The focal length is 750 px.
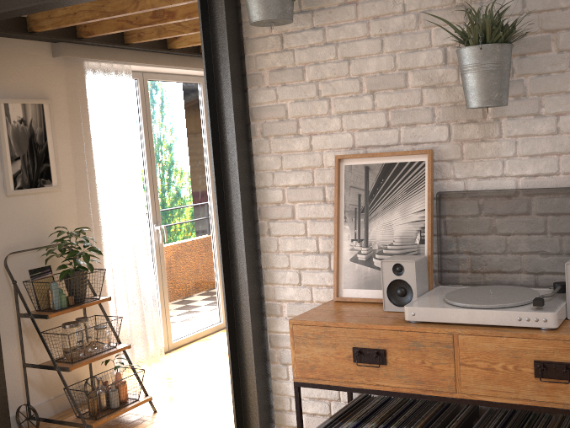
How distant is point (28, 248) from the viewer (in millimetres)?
4718

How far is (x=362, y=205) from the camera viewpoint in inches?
115

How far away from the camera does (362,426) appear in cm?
268

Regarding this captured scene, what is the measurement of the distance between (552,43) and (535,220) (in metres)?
0.62

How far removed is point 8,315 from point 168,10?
6.76 ft

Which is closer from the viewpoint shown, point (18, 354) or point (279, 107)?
point (279, 107)

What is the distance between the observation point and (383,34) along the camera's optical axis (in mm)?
2875

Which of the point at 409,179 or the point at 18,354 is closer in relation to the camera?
the point at 409,179

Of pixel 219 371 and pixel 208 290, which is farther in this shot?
pixel 208 290

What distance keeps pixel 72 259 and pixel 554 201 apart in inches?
122

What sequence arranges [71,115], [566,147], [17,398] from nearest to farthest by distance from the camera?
[566,147]
[17,398]
[71,115]

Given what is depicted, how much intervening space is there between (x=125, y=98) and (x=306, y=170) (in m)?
2.64

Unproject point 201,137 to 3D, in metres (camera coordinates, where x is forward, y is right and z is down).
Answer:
(6.57, -0.72, -0.66)

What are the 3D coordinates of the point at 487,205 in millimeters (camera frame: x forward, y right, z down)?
(2723, 749, -33)

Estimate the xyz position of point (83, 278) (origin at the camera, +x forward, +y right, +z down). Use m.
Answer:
(4.59, -1.21, 0.39)

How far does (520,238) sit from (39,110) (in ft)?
10.8

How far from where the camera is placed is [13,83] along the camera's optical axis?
4.65 m

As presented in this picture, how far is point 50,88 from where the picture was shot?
192 inches

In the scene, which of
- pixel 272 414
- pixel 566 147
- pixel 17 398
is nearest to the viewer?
pixel 566 147

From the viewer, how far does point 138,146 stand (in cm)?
590

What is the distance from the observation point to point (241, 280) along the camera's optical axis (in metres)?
3.32

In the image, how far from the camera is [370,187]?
2917 millimetres

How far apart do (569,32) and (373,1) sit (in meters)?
0.76
